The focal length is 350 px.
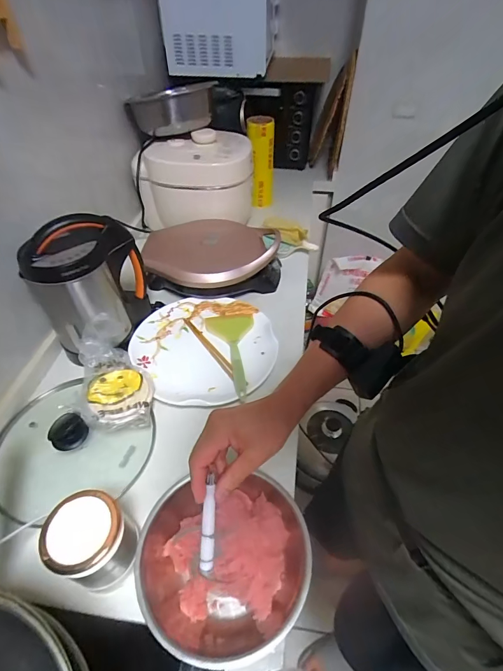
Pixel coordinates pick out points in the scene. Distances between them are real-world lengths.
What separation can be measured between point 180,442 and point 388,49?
143.2cm

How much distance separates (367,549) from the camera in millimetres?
430

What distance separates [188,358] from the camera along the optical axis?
31.26 inches

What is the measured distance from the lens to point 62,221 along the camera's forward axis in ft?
2.10

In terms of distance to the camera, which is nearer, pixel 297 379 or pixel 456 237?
pixel 456 237

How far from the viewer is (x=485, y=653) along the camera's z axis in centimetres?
32.9

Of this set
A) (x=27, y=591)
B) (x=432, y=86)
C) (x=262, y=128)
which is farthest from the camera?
(x=432, y=86)

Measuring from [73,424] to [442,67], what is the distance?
1.72 metres

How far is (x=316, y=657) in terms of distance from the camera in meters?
1.03

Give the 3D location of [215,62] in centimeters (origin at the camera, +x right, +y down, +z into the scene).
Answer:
(-14.6, -110.5, 143.6)

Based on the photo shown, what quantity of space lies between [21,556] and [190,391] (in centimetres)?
35.7

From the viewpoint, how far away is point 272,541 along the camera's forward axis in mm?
495

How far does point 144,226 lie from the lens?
115.6 cm

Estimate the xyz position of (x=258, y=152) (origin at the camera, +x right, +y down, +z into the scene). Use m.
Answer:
(0.023, -0.629, 1.218)

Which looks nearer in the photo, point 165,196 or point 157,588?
point 157,588

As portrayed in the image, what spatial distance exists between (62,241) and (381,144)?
1348 millimetres

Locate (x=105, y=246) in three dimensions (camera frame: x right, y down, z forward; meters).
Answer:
(-0.276, -0.169, 0.669)

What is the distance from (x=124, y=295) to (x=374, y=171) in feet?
4.22

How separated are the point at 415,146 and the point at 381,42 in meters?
0.46

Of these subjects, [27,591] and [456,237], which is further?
[27,591]

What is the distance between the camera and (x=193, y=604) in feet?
1.57

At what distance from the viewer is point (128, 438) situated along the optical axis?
2.125ft

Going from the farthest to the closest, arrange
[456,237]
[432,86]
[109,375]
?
[432,86] > [109,375] > [456,237]
